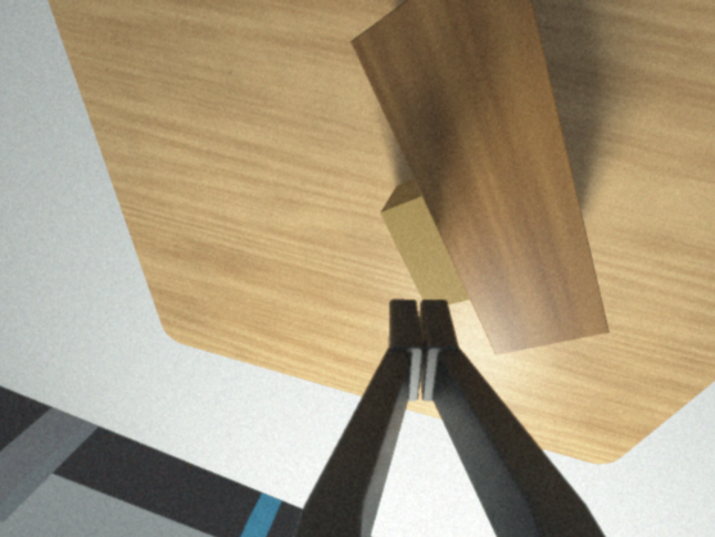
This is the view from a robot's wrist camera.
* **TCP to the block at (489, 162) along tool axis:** 0.6 inches
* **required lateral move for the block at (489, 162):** right
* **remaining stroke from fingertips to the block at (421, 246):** 2.0 inches
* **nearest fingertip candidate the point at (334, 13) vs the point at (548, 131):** the point at (548, 131)
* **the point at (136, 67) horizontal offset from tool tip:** left by 5.0 inches
